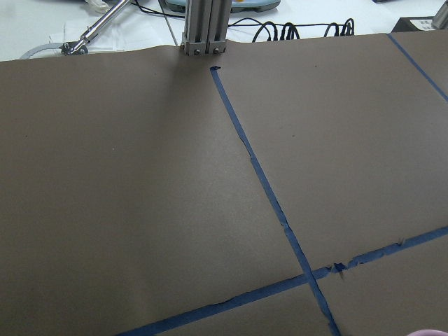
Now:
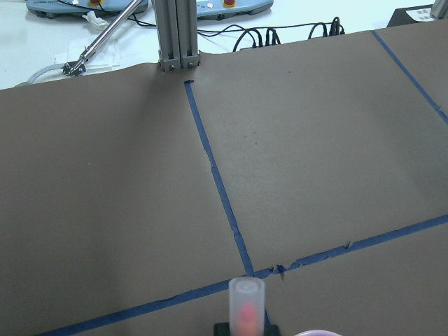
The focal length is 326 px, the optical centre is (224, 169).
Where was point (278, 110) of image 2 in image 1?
[311, 103]
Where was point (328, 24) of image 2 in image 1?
[340, 26]
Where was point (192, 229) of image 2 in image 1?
[239, 224]
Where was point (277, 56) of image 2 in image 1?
[302, 50]
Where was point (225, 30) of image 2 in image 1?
[236, 24]
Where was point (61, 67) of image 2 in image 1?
[59, 47]
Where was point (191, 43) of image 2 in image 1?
[220, 27]
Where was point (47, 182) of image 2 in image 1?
[65, 168]
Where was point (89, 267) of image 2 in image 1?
[125, 267]
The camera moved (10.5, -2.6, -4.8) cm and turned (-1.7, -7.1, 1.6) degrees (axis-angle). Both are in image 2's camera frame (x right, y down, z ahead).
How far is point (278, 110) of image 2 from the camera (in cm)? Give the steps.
Match in image 1: (311, 103)
Lens distortion: small
Corrected for the turn = (311, 103) rotated by (1.7, 7.1, -1.6) degrees = (355, 87)
Parallax in x = 355 − 278 = 77 px
Pixels from centre = 355 − 224 = 131 px
Depth = (focal length × move right − pixels from centre × move ahead) / parallax = (326 × 10.5 − 131 × (-4.8)) / 77 = (3423 − (-628.8)) / 77 = 4051.8 / 77 = 52.6 cm
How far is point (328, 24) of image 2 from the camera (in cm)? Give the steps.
Match in image 1: (340, 26)
Lens distortion: small
Corrected for the turn = (340, 26) rotated by (1.7, 7.1, -1.6) degrees = (385, 2)
Parallax in x = 385 − 328 = 57 px
Pixels from centre = 385 − 224 = 161 px
Depth = (focal length × move right − pixels from centre × move ahead) / parallax = (326 × 10.5 − 161 × (-4.8)) / 57 = (3423 − (-772.8)) / 57 = 4195.8 / 57 = 73.6 cm
